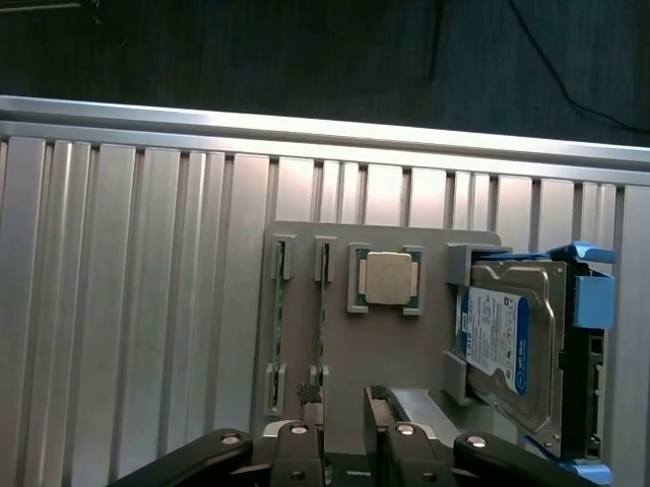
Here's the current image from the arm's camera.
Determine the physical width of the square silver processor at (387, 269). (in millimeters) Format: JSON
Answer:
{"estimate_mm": 43}
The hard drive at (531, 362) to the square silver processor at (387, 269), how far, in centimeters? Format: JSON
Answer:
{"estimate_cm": 13.5}
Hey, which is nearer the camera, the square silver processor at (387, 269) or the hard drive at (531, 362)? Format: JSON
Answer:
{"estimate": "hard drive"}
